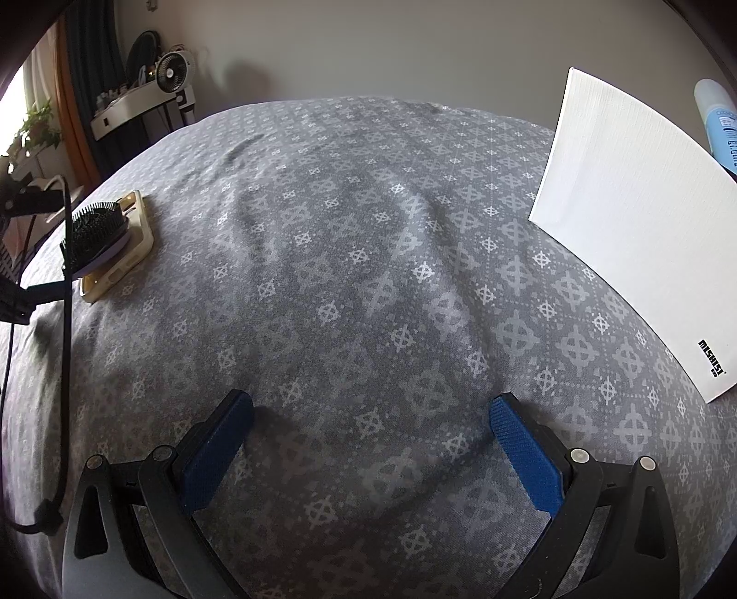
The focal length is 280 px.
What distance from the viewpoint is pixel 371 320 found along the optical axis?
0.403ft

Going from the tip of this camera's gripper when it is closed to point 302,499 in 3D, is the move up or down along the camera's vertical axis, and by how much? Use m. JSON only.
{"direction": "down", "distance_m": 0.030}

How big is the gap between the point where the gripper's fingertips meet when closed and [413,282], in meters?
0.056

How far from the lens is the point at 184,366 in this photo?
110 millimetres

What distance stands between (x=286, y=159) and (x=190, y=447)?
0.782ft

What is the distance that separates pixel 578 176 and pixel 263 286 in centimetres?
18.4

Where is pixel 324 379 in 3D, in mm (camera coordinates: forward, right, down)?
(108, -16, 27)

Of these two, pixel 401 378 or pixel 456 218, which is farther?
pixel 456 218

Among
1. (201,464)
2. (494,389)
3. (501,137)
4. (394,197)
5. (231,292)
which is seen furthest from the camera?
(501,137)

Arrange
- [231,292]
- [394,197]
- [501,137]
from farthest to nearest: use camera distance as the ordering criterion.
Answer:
1. [501,137]
2. [394,197]
3. [231,292]

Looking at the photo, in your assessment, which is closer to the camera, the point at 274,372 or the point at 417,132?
the point at 274,372

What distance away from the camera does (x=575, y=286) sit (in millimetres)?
125

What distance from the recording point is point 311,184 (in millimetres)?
189

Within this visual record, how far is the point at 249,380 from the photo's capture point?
0.108 meters

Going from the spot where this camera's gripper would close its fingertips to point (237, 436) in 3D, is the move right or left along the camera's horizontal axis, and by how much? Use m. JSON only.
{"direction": "left", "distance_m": 0.047}

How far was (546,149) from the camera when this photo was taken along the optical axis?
0.768ft

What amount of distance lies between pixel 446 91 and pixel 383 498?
3.247 feet

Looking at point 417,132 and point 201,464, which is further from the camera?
point 417,132

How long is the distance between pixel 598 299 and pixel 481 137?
233 millimetres

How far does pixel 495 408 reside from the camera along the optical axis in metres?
0.093

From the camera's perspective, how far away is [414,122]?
272 mm

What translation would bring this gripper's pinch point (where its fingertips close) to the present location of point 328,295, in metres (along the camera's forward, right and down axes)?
(0.002, -0.019, -0.045)

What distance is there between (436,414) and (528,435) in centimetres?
3.7

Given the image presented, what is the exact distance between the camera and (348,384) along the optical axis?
0.350ft

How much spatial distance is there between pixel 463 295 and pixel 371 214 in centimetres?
7.8

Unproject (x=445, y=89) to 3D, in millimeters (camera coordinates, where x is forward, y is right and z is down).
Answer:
(645, 255, -712)

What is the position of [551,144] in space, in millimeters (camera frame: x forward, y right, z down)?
(243, 234, -211)
